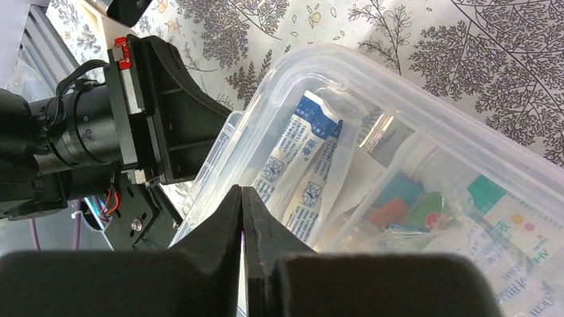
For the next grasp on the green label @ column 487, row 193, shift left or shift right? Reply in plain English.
Right, judging by the image.
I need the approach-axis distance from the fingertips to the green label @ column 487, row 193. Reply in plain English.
0.8 in from the fingertips.
